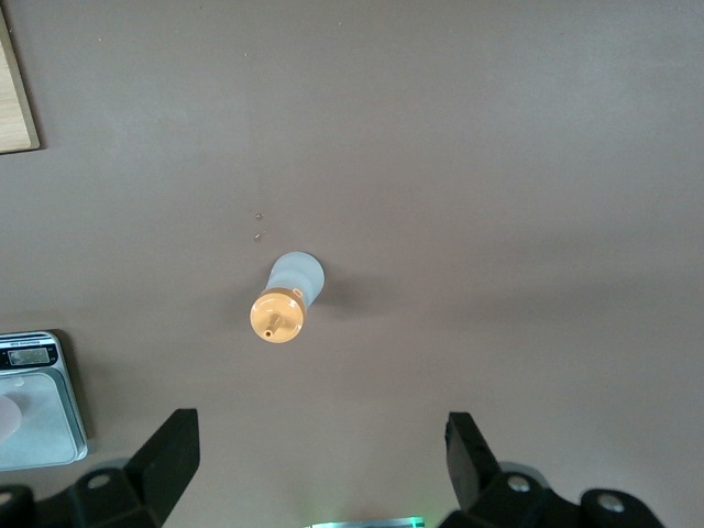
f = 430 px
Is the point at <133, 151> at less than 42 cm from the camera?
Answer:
nope
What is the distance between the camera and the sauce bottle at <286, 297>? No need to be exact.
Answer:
42 cm
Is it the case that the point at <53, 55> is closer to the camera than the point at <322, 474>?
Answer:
yep
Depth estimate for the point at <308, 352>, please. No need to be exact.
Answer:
60 cm
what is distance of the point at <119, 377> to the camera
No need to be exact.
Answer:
61 cm
